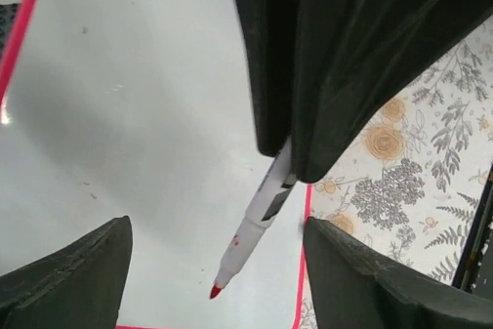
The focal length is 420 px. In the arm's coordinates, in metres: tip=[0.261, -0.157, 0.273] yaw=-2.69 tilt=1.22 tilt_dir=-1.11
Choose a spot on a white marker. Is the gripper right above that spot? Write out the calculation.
White marker: at (280, 181)
Where the gripper would land: (225, 291)
Gap right in the picture ≈ 0.022 m
Gap up in the picture ≈ 0.011 m
Picture right, in the arm's axes = (cos(yaw), sin(yaw)) = (cos(-2.69), sin(-2.69)) = (-0.900, -0.436)
Picture up, in the arm's axes = (-sin(yaw), cos(yaw)) = (0.436, -0.900)
Move = gap right × picture right + gap up × picture up = 0.022 × (-0.900, -0.436) + 0.011 × (0.436, -0.900) = (-0.015, -0.019) m
Goal = tip + move = (0.261, -0.157) + (-0.015, -0.019) = (0.246, -0.176) m
Distance to move = √((-0.015)² + (-0.019)²) = 0.024 m
Lined up (within 0.02 m)? 0.024 ≥ 0.02, so no
